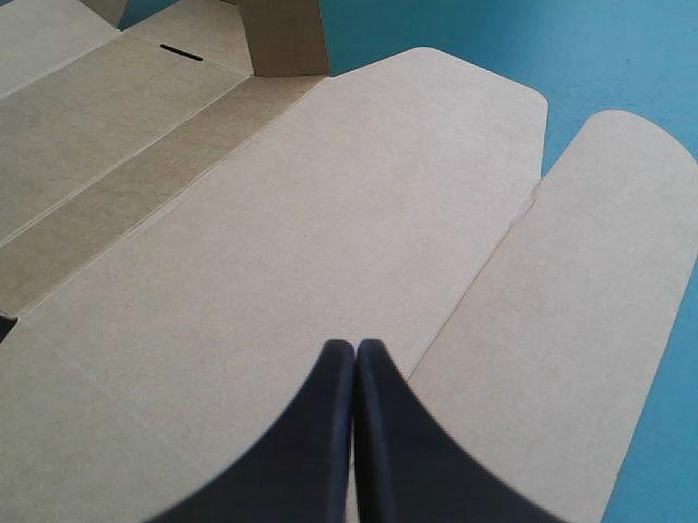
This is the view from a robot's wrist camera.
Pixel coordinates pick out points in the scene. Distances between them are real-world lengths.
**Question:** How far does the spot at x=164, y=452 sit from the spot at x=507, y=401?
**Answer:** Roughly 16.8 cm.

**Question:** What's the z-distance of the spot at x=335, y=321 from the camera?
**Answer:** 30.3 cm or so.

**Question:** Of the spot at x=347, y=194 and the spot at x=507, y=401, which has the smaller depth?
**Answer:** Pretty sure it's the spot at x=507, y=401.

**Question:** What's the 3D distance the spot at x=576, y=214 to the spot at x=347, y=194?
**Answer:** Somewhere around 15.1 cm.

